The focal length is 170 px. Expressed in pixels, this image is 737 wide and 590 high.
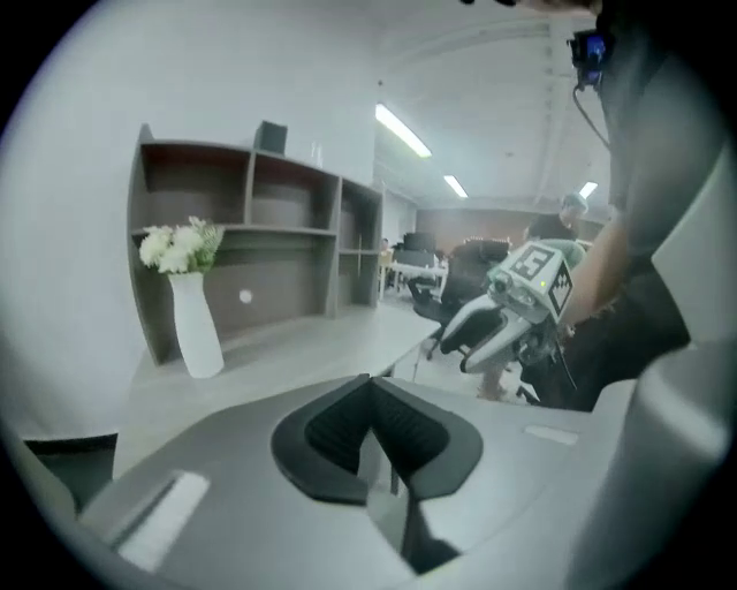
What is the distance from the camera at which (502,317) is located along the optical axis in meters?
0.206

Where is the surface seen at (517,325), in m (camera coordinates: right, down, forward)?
(0.185, 0.040, 0.175)

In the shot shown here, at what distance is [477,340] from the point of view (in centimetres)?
24.3

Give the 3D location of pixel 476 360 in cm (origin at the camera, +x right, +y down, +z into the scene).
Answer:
(12.6, 7.9, 17.8)

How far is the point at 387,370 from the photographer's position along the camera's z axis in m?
0.453

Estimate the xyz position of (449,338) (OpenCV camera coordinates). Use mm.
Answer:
(114, 64, 229)

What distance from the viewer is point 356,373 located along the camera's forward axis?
41.6 cm

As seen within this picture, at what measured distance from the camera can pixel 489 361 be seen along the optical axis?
0.180m

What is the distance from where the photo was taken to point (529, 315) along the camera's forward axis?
0.172 m

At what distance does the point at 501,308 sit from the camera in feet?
0.705

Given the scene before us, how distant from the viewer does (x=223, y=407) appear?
248mm

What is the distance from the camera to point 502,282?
8.20 inches

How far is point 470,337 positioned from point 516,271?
0.119 metres
